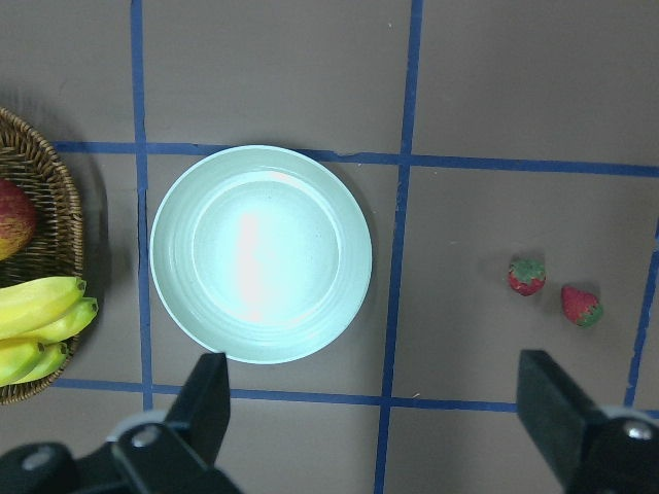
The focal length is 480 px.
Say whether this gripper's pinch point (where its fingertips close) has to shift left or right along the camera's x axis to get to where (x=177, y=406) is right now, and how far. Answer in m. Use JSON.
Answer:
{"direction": "left", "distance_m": 0.049}

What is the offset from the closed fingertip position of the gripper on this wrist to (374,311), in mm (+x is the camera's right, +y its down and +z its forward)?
(24, 24, 300)

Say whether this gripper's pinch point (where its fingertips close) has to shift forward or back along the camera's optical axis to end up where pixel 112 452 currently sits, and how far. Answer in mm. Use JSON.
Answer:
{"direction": "back", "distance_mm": 65}

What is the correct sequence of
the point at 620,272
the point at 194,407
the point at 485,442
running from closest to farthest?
the point at 194,407 → the point at 620,272 → the point at 485,442

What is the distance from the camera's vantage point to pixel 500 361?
468mm

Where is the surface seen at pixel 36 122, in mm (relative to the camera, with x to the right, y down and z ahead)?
(-271, -110, 431)

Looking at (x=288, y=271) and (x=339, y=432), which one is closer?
(x=288, y=271)

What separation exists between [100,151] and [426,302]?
0.330 metres

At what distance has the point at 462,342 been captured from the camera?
46.4cm

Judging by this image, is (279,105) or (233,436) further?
(233,436)

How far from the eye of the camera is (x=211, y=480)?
7.9 cm

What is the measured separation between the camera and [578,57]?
0.410 m

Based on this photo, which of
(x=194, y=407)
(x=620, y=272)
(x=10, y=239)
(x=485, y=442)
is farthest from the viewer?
(x=485, y=442)

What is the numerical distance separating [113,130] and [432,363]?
1.208 ft

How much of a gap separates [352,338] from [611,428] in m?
0.370

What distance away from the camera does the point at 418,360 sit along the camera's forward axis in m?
0.469

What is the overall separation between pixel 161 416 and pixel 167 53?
0.347 m

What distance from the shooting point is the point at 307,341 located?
1.471 ft

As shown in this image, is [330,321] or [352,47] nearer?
[352,47]

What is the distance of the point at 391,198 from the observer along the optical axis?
0.438 m

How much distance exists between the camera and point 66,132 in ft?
1.418

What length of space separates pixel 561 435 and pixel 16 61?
499 mm

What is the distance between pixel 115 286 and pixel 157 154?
133mm

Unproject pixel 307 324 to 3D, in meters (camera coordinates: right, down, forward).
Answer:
(-0.028, 0.075, 0.452)

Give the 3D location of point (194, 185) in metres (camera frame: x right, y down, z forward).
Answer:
(-0.126, -0.052, 0.422)

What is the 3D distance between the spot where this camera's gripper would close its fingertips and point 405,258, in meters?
0.295

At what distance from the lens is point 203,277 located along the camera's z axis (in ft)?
1.472
